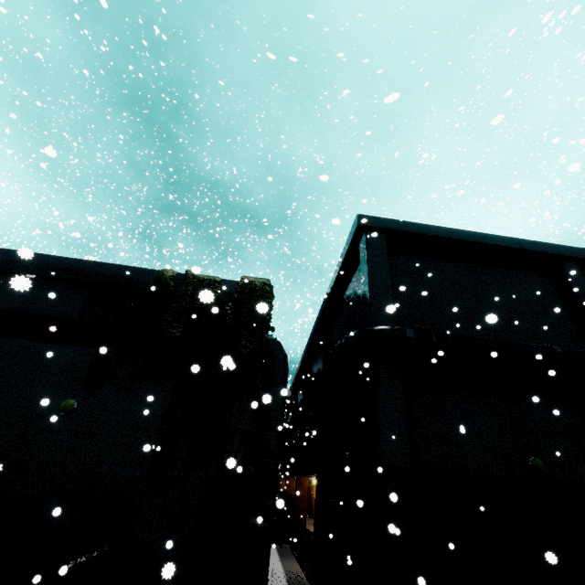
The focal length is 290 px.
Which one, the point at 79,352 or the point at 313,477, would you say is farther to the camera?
the point at 313,477

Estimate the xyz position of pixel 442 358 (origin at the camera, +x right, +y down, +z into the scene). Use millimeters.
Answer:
(5434, 2395, 10570)

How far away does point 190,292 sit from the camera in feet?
36.9

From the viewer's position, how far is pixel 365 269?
13516 millimetres

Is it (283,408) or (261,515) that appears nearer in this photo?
(261,515)

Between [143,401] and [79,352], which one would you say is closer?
[143,401]

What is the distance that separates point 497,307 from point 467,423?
5908 mm

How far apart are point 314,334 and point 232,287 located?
14079mm

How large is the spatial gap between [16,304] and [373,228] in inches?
583

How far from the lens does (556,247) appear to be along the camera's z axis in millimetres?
14836

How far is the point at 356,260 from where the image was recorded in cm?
1631

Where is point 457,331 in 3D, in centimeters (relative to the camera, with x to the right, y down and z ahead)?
(703, 165, 1246)

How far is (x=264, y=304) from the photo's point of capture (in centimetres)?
318

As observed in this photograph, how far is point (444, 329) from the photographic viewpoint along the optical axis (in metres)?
12.4

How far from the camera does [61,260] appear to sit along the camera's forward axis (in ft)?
37.7

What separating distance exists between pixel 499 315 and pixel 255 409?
11.5 meters

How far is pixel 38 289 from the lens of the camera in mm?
10961

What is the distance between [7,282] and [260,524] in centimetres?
1222

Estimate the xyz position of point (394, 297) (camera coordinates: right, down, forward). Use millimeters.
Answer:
(4549, 224, 13055)

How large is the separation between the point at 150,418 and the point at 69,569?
11.9 ft

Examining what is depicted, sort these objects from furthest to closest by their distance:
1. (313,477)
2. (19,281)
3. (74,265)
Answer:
(313,477) → (74,265) → (19,281)

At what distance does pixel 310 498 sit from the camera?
41.0 meters

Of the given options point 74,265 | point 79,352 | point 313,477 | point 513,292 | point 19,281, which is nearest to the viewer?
point 19,281
